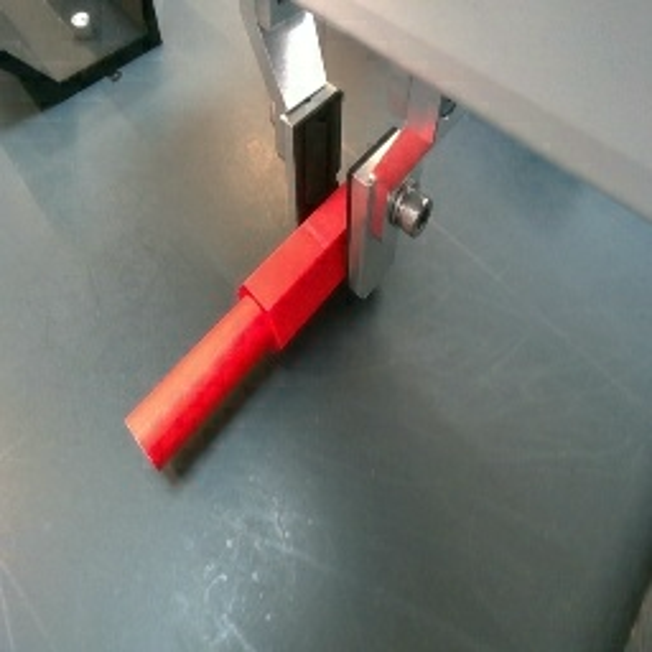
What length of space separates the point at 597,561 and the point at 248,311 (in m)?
0.121

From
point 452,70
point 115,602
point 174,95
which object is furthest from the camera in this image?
point 174,95

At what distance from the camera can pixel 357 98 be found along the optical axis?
0.203m

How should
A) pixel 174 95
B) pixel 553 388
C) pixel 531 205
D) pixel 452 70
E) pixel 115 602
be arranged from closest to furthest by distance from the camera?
pixel 452 70, pixel 115 602, pixel 553 388, pixel 531 205, pixel 174 95

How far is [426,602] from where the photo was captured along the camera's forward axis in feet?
0.360

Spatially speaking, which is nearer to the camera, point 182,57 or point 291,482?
point 291,482

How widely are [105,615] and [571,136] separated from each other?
5.30 inches

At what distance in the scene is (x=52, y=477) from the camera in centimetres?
12.3

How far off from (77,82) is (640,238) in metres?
0.269

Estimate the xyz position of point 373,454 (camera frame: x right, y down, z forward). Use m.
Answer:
(0.017, 0.031, 0.127)

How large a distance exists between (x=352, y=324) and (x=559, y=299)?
0.081 metres

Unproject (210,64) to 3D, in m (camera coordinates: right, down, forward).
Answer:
(-0.059, -0.106, 0.214)

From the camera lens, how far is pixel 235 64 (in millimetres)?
214

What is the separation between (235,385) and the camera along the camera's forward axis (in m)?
0.137

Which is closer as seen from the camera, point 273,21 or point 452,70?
point 452,70

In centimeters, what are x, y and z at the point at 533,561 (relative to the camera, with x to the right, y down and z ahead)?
(6.2, 5.2, 11.4)

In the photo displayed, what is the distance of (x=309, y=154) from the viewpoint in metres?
0.144

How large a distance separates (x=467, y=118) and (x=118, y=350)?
179 mm

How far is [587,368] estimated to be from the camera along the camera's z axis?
5.55 inches

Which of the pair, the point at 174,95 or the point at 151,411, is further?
the point at 174,95

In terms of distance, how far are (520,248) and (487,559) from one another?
0.315 ft

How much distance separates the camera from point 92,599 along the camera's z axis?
0.109 meters

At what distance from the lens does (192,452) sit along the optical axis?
0.127 m
